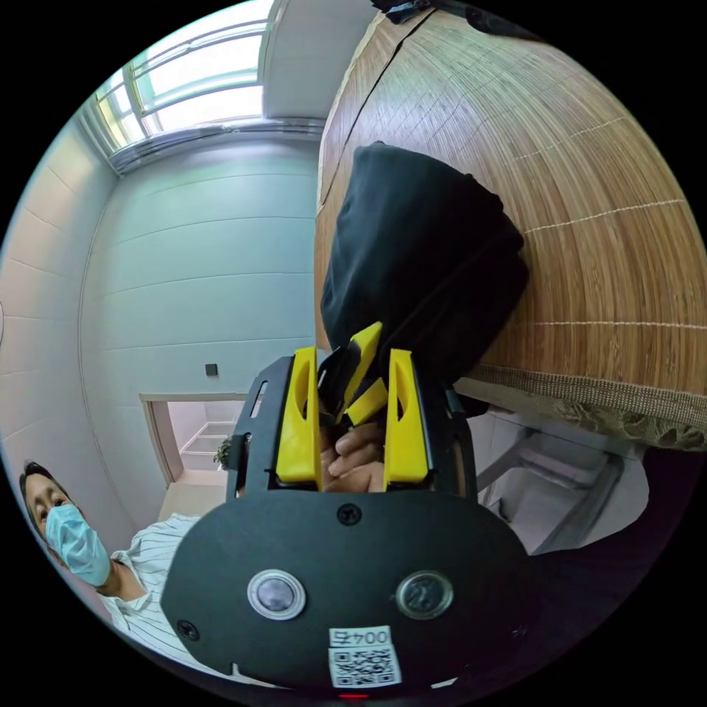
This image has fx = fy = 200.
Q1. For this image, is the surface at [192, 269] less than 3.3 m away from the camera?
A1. Yes.

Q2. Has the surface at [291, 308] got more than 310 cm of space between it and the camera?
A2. No.

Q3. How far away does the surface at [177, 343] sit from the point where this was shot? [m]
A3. 1.772 m.

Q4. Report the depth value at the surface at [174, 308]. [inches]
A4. 67.2 in.

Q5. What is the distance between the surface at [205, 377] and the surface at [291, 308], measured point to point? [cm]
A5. 122.6 cm.

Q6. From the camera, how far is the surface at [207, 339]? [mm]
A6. 1853 mm.

